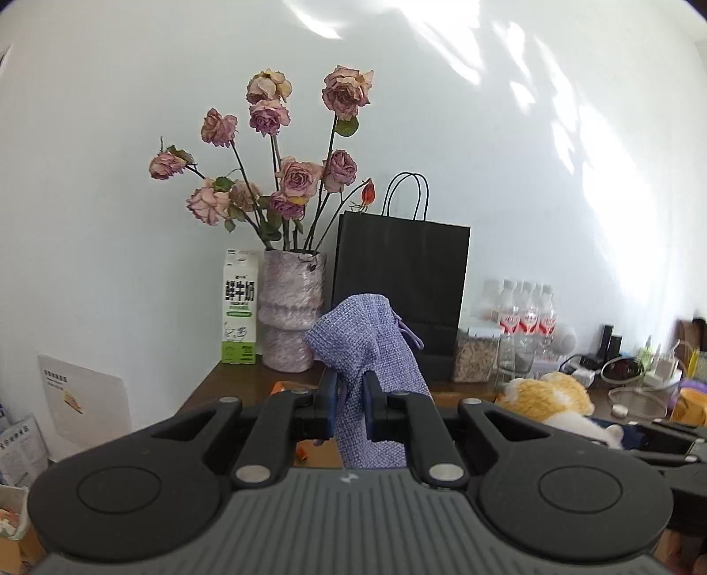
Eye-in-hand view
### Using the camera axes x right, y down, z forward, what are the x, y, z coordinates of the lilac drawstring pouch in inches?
0.1, 0.8, 6.2

